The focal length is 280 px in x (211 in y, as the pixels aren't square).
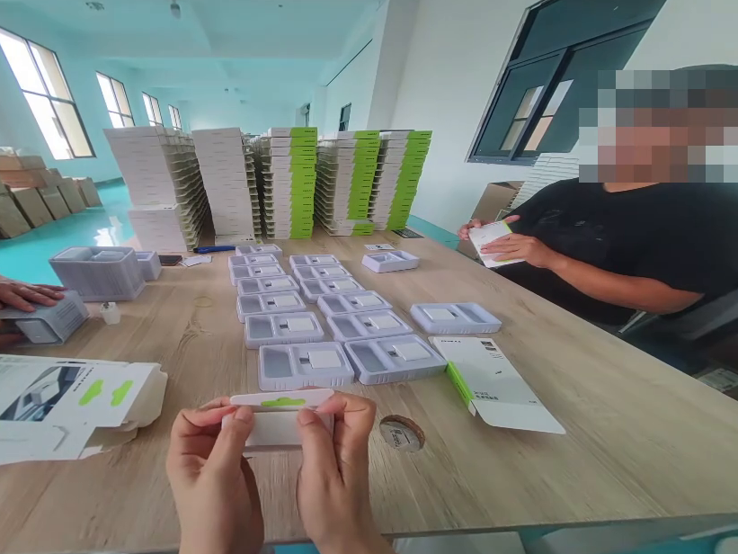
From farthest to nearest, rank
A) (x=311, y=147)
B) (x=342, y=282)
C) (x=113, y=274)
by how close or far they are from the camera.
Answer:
(x=311, y=147), (x=342, y=282), (x=113, y=274)

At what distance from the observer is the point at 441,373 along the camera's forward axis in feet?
1.661

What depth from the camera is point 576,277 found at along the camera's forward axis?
0.832 meters

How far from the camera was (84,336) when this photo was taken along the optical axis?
399 mm

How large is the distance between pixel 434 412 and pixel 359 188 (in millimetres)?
977

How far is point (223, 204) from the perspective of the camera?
0.848 metres

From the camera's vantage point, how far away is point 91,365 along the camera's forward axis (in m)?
0.263

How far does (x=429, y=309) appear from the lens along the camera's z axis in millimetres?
656

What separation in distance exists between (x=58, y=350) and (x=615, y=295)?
117.2cm

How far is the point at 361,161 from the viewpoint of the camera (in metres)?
1.045

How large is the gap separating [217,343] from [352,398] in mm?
340

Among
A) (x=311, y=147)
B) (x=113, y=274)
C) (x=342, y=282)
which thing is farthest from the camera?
(x=311, y=147)

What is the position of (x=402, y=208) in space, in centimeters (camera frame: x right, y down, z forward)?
(12.1, -37.4, 124.3)

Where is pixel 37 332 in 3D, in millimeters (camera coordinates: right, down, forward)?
(-564, 131, 336)

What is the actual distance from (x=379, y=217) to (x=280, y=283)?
721 millimetres

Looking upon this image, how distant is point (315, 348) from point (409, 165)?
993 mm

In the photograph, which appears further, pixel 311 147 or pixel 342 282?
pixel 311 147

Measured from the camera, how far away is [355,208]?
3.815ft

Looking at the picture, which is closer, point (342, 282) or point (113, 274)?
point (113, 274)

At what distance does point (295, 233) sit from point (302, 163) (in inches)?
12.52

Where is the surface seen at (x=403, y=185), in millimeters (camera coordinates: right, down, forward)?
(118, -471, 1176)

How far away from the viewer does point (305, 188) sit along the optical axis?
934 mm
